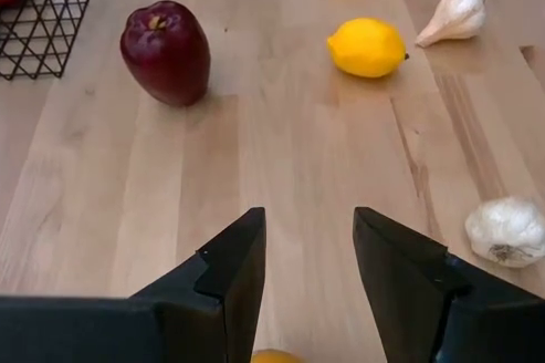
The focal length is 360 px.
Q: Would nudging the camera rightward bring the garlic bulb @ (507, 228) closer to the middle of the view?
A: yes
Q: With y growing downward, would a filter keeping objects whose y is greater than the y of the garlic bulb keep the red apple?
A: no
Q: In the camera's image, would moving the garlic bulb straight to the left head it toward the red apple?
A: yes
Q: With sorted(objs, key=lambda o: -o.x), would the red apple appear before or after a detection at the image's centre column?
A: after
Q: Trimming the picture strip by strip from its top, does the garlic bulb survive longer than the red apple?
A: yes
